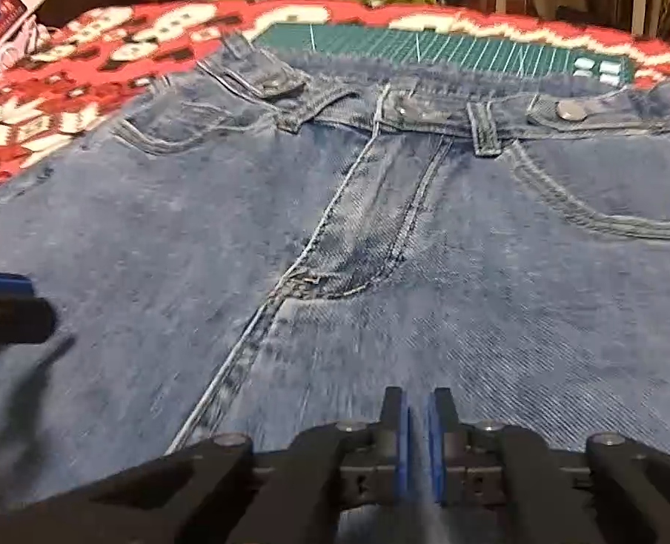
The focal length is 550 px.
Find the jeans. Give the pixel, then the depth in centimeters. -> x=509, y=260, 20.9 cm
